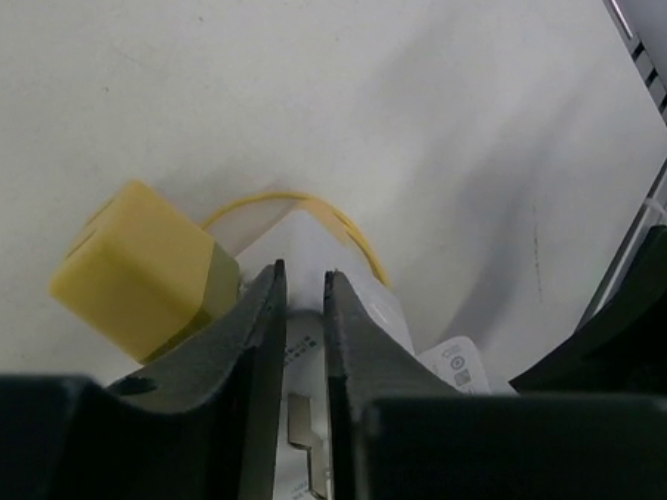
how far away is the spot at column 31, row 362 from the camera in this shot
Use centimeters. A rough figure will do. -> About 21 cm from the camera.
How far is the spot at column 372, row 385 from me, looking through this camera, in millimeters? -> It's roughly 78 mm from the lens.
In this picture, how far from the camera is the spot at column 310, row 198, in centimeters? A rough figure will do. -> It's about 28 cm away.
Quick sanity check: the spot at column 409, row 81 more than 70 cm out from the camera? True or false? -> False
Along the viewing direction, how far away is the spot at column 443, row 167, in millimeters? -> 341 mm or so.
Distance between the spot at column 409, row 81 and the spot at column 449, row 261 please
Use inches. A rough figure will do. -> Around 4 in.
